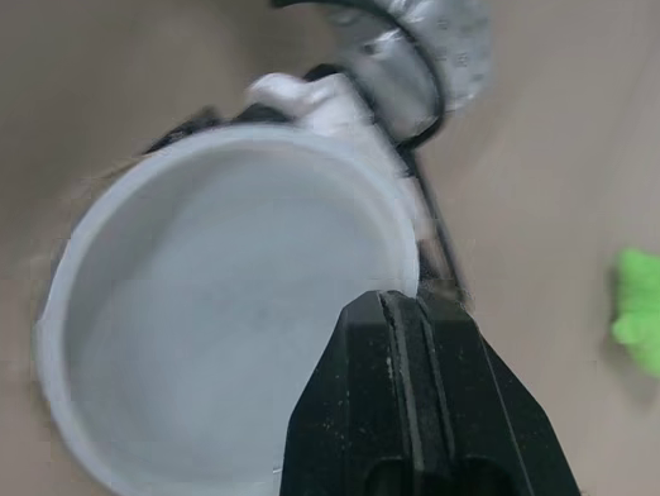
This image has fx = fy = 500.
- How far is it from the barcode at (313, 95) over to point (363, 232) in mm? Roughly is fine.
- not in this picture
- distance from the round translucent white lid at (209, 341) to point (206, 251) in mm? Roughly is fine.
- 20 mm
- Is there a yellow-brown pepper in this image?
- no
